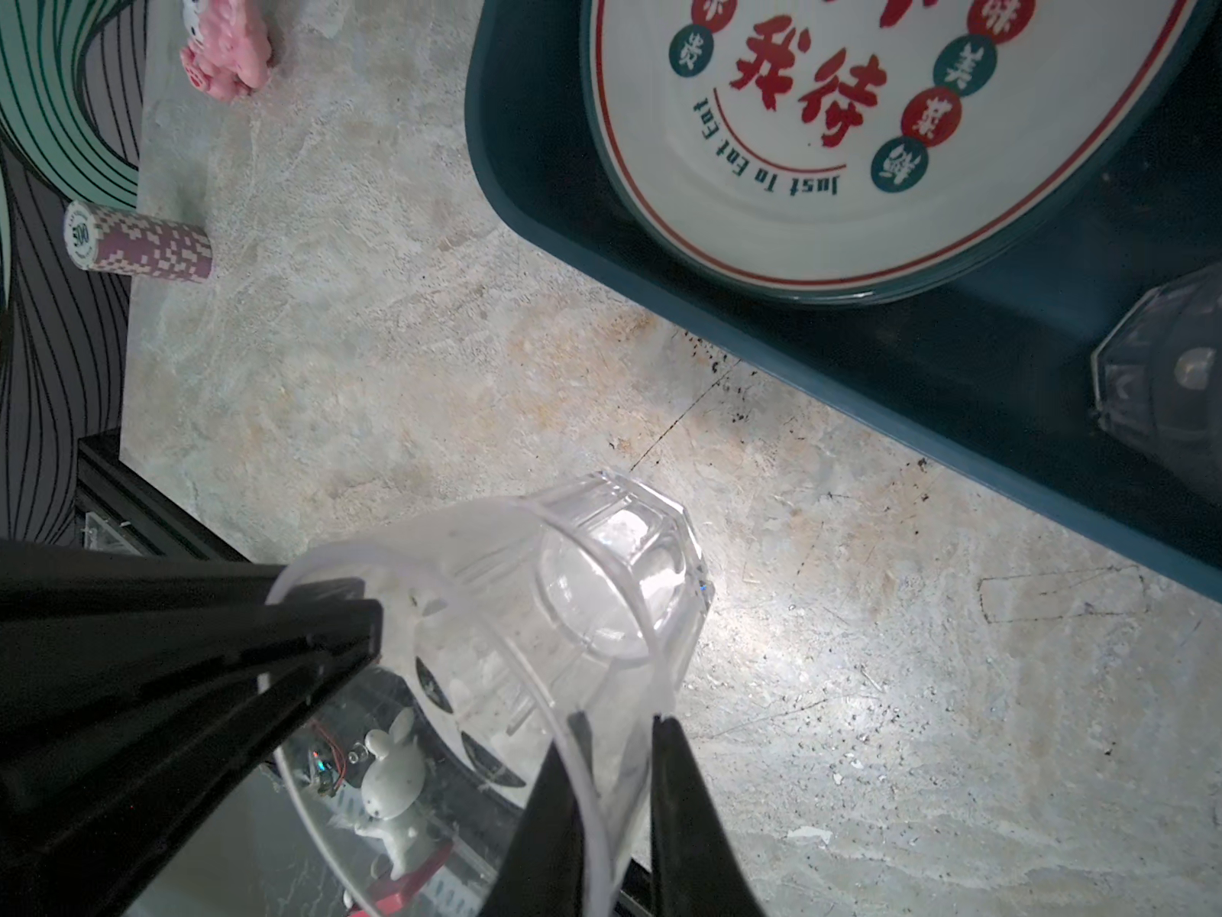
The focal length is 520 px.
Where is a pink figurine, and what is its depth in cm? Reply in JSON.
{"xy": [226, 59], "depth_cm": 31.2}
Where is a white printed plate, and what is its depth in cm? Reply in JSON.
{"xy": [854, 197], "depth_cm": 19.4}
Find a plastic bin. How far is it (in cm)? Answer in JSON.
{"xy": [544, 214], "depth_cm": 21.0}
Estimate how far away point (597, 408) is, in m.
0.281
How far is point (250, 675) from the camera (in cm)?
9.4
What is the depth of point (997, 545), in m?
0.219
